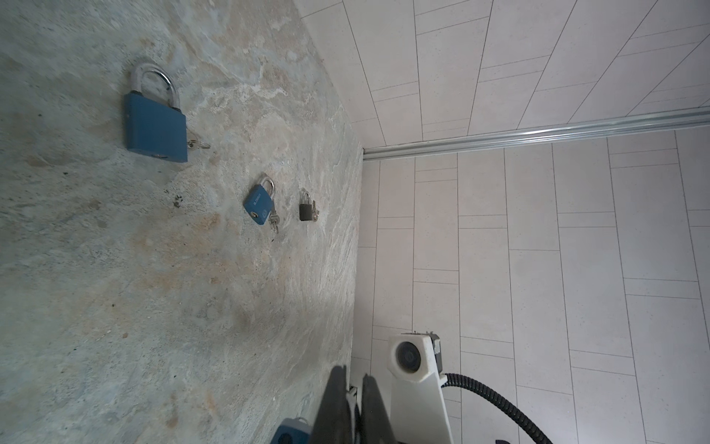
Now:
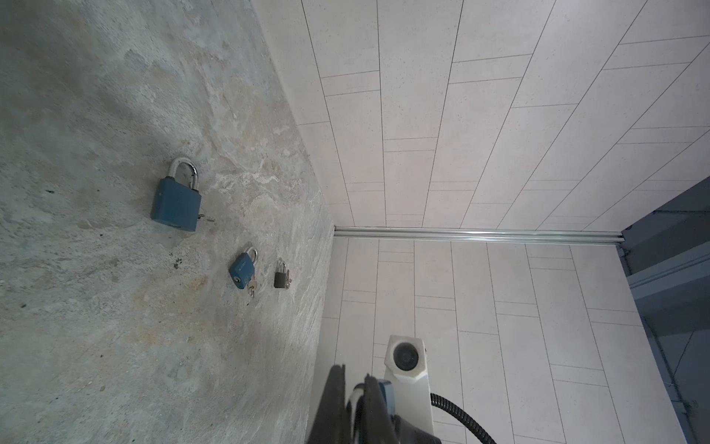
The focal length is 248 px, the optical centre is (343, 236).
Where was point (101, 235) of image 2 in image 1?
[66, 174]
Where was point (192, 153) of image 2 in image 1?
[162, 59]
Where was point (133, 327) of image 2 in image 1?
[142, 273]
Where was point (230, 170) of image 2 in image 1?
[220, 82]
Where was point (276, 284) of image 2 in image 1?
[302, 217]
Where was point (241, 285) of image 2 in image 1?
[260, 221]
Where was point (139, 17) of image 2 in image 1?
out of view
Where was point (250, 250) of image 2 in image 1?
[264, 181]
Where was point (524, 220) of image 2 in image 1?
[611, 105]
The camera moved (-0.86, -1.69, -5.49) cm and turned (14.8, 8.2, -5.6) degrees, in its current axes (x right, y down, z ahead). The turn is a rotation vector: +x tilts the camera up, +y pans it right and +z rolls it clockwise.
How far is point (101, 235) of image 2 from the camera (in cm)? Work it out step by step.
Match in image 1: (66, 174)
Lens distortion: small
With the camera's turn undone = (66, 174) rotated by (-14.8, -8.2, 5.6) degrees = (-5, 202)
Shift in x = -5 - 101 = -106 px
Pixels from centre = -5 - 343 = -348 px
Depth = (focal length · move right - pixels from centre · move ahead) / shift = (248 · (-0.86) - (-348) · (-5.49)) / (-106) = (-213.28 - 1910.52) / (-106) = -2123.8 / (-106) = 20.0 cm
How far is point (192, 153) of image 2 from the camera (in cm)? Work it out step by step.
Match in image 1: (162, 59)
Lens distortion: small, but non-square pixels can throw off triangulation
Depth ≈ 28.5 cm
